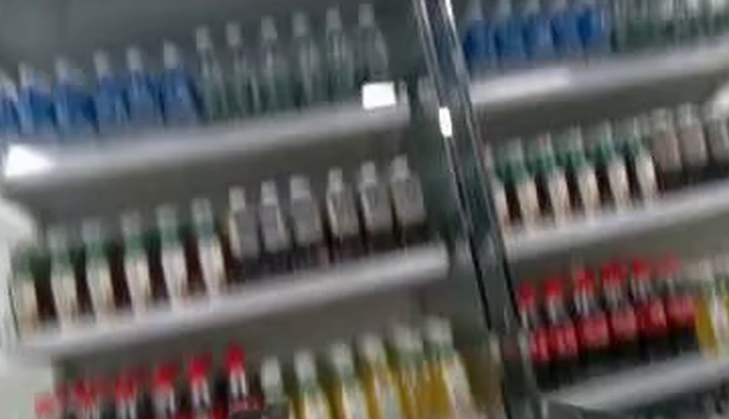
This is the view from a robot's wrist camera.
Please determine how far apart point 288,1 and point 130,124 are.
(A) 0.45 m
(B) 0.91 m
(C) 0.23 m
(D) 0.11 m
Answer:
(A)
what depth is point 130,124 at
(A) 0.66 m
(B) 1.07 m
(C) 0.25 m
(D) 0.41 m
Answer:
(B)
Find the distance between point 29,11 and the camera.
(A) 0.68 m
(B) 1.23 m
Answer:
(B)
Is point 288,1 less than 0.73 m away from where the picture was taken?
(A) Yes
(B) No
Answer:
(B)
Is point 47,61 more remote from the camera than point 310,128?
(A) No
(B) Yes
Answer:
(B)
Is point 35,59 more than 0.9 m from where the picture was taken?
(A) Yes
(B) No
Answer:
(A)
